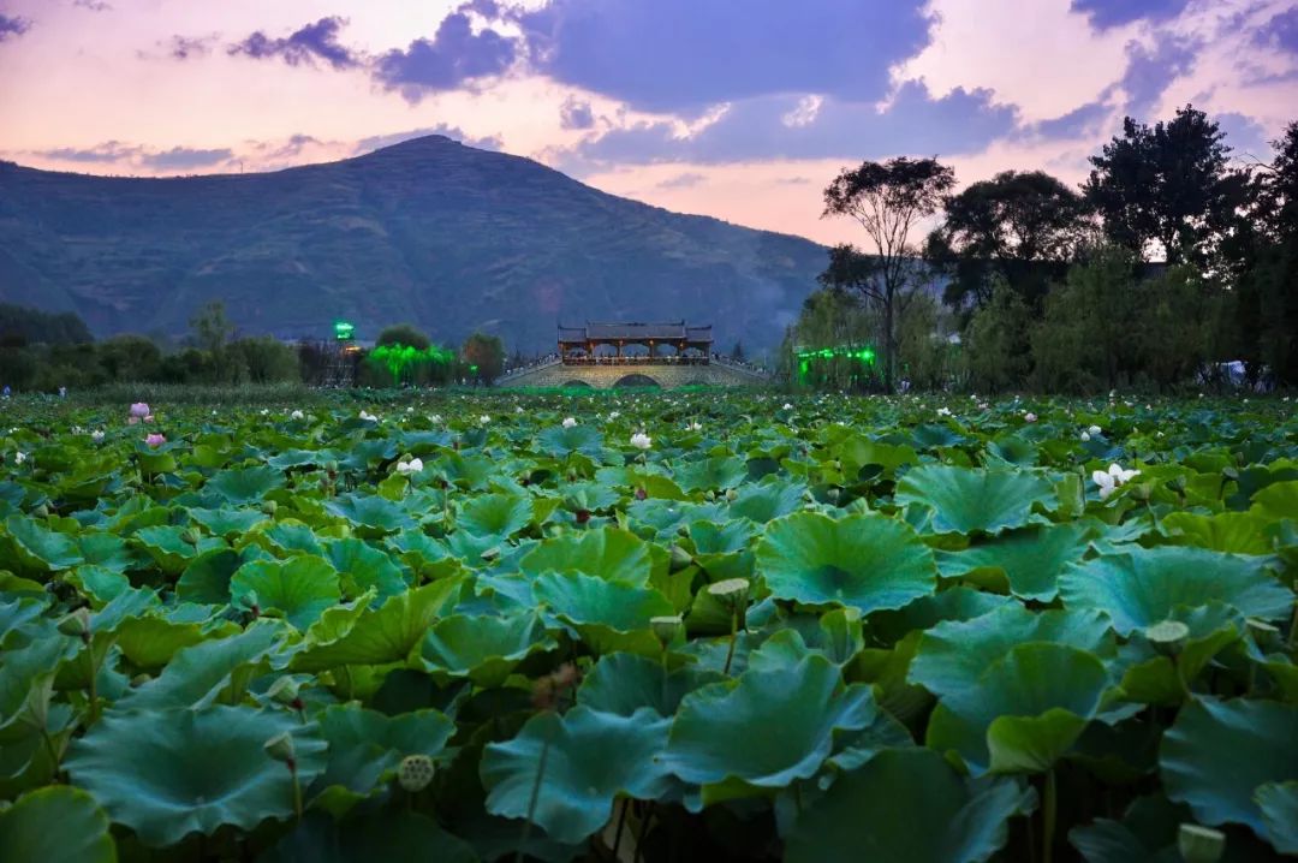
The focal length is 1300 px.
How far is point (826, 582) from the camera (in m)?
2.650
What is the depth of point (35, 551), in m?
2.759
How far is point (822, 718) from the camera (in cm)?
257.6
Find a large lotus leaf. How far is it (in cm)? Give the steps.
Position in the image: (192, 769)
Edges: (70, 775), (322, 765)
Apparent span = √((322 - 70)² + (775 - 765)²) = 252 px
True span ≈ 50.0 cm
Distance from the camera = focal length × true span / apparent span = 1300 × 50.0 / 252 = 257.9 cm
